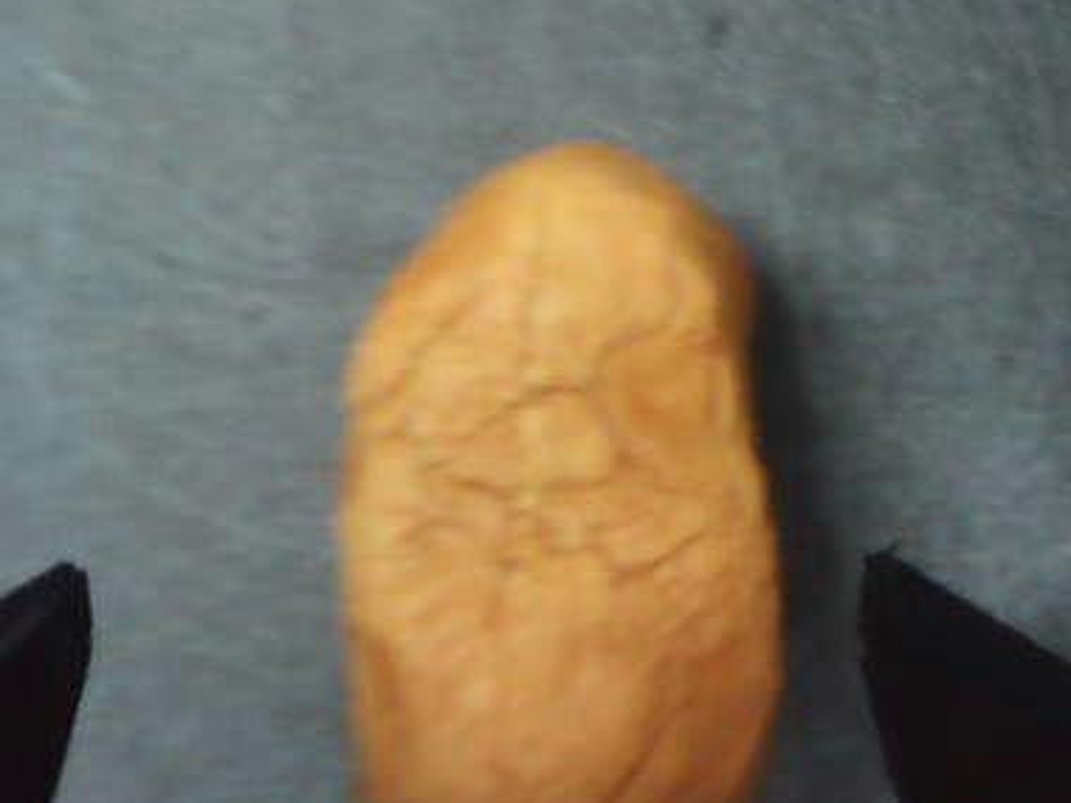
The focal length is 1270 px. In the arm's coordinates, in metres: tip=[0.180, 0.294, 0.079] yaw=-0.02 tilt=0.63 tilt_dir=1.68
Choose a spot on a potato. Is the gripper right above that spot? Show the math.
Potato: at (565, 531)
Going straight down, the gripper lands at: (493, 604)
Gap right in the picture ≈ 0.008 m
Gap up in the picture ≈ 0.008 m
Picture right, in the arm's axes = (cos(yaw), sin(yaw)) = (cos(-0.02), sin(-0.02)) = (1.000, -0.020)
Picture up, in the arm's axes = (-sin(yaw), cos(yaw)) = (0.020, 1.000)
Move = gap right × picture right + gap up × picture up = 0.008 × (1.000, -0.020) + 0.008 × (0.020, 1.000) = (0.008, 0.008) m
Target = tip + move = (0.180, 0.294) + (0.008, 0.008) = (0.188, 0.302) m
Length of the move = √(0.008² + 0.008²) = 0.011 m
Lined up (within 0.02 m)? 0.011 < 0.02, so yes
